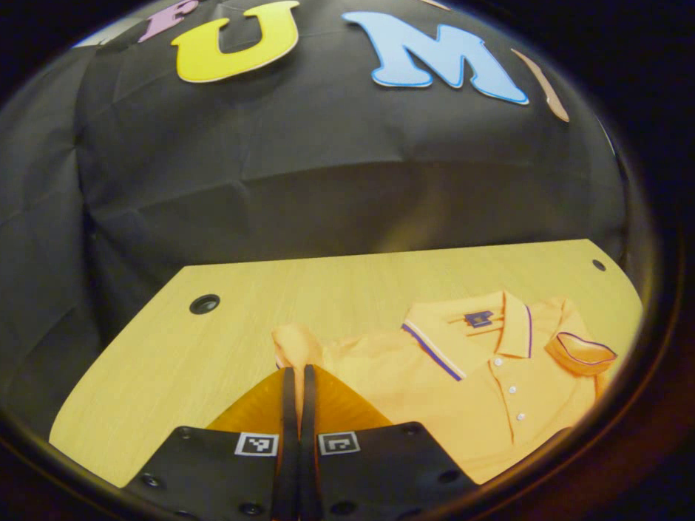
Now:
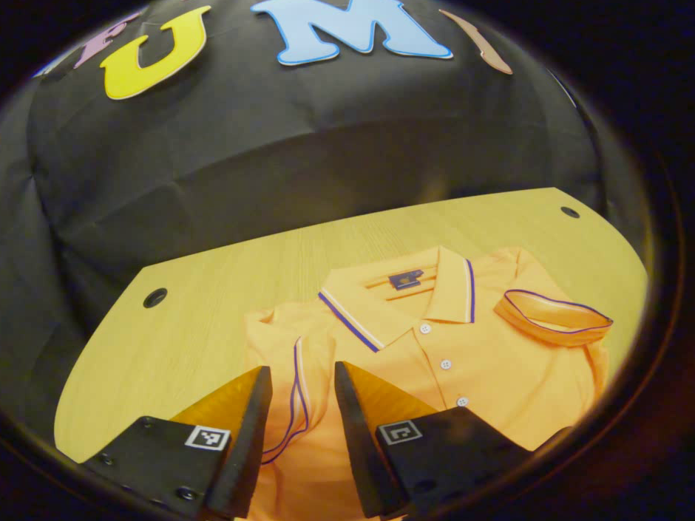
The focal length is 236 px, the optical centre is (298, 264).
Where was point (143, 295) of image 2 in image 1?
[189, 298]
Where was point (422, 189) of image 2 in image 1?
[483, 232]
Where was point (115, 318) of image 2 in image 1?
[151, 317]
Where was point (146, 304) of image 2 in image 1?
[193, 309]
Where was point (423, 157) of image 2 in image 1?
[487, 200]
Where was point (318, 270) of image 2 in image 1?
[397, 301]
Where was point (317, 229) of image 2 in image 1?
[387, 257]
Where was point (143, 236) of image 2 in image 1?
[191, 234]
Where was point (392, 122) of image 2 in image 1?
[467, 163]
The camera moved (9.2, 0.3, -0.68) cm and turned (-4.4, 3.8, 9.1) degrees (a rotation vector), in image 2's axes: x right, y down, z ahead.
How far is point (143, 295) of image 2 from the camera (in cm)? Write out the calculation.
Match in image 1: (189, 298)
Lens distortion: too large to triangulate
Depth by eye ≈ 39.8 cm
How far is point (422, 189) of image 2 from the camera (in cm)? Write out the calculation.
Match in image 1: (483, 232)
Lens distortion: too large to triangulate
Depth by eye ≈ 41.6 cm
